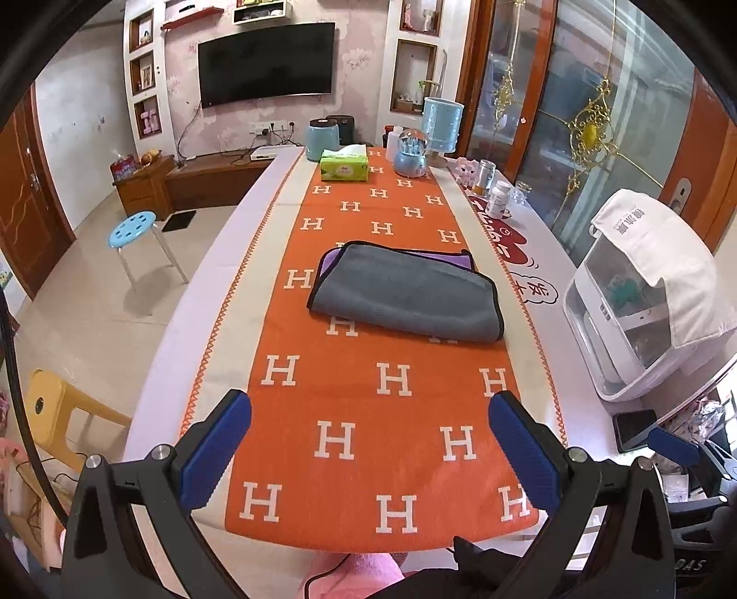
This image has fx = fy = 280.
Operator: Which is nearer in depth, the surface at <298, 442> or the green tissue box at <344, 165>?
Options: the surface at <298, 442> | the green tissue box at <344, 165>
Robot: the surface at <298, 442>
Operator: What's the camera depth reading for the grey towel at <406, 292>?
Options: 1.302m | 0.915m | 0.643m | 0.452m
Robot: 0.452m
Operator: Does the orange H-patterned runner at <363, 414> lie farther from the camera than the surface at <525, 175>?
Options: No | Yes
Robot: No
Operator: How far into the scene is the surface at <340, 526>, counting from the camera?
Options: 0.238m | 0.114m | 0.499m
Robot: 0.238m
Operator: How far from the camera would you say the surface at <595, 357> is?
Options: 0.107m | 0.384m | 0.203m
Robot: 0.384m
